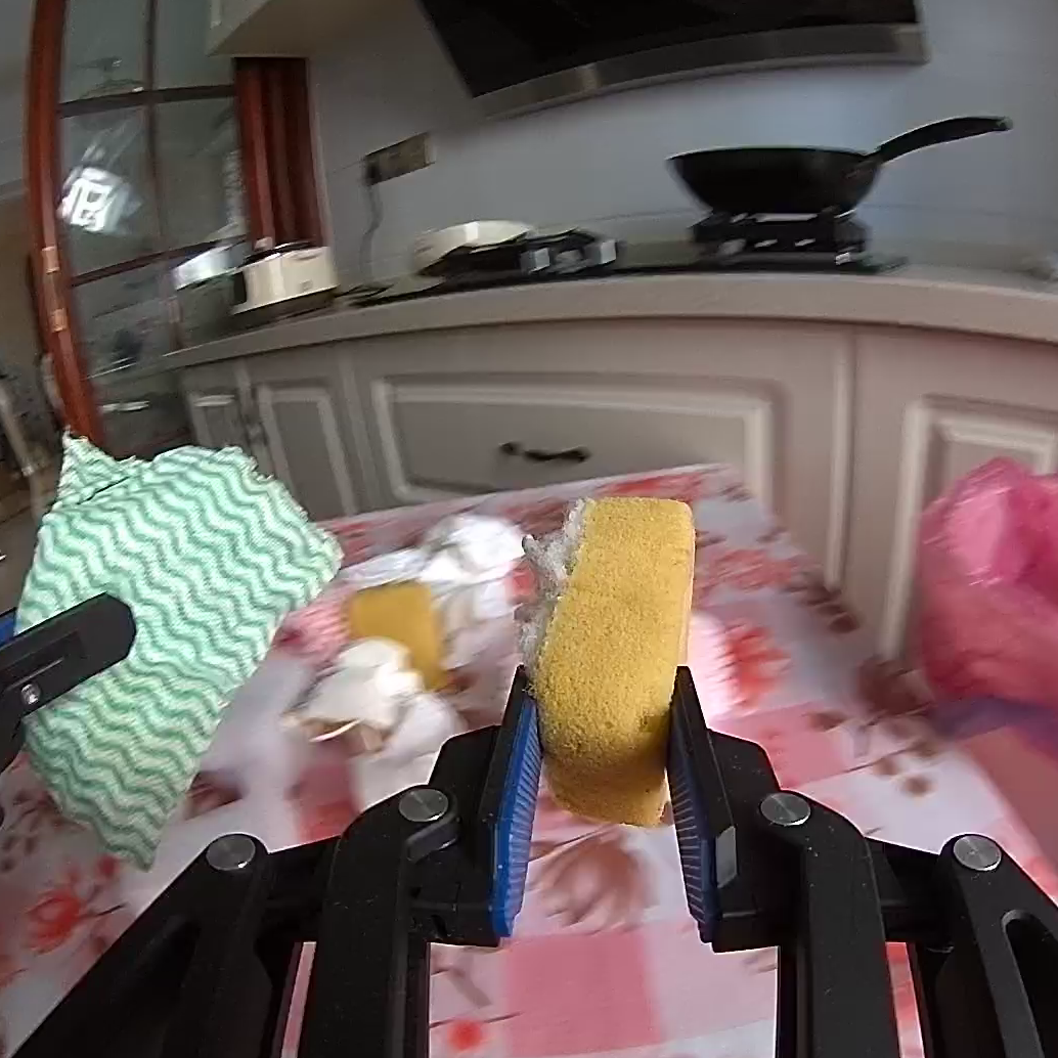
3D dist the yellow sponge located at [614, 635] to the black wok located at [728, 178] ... 77.3 centimetres
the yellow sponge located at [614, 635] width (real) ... 2.6 centimetres
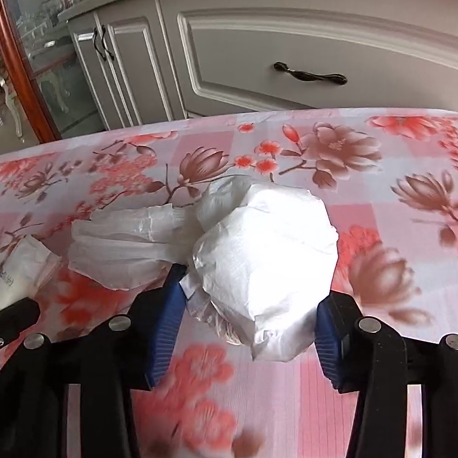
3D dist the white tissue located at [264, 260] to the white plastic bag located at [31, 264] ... 15.4 centimetres
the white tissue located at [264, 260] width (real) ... 4.7 centimetres
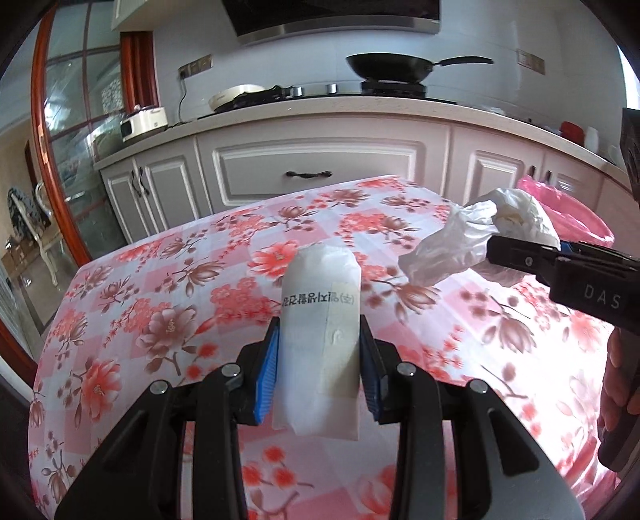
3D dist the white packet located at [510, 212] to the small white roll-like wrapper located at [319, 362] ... 15.5 centimetres
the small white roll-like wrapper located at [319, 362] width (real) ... 3.5 centimetres
